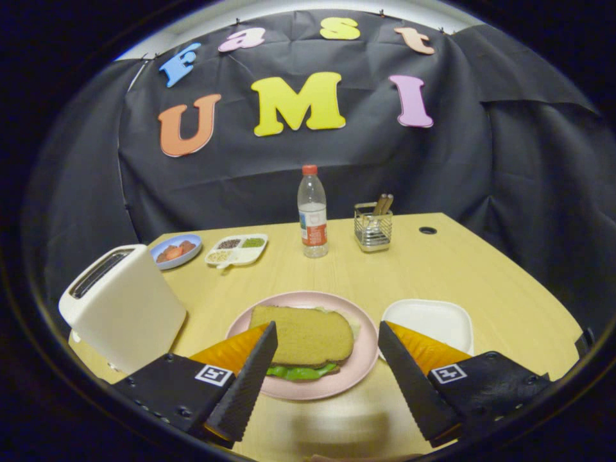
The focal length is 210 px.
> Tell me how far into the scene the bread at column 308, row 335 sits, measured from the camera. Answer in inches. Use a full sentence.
The distance from the camera to the bread at column 308, row 335 is 8.7 inches.
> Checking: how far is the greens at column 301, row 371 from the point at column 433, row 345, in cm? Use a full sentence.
The distance of the greens at column 301, row 371 from the point at column 433, row 345 is about 16.5 centimetres.
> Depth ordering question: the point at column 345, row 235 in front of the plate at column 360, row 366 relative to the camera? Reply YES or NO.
NO
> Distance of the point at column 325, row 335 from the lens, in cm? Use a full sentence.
The depth of the point at column 325, row 335 is 22.0 centimetres.
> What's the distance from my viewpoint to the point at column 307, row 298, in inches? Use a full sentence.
The distance from the camera to the point at column 307, row 298 is 12.3 inches.
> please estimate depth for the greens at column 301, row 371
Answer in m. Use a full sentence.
In this image, the depth of the greens at column 301, row 371 is roughly 0.182 metres.
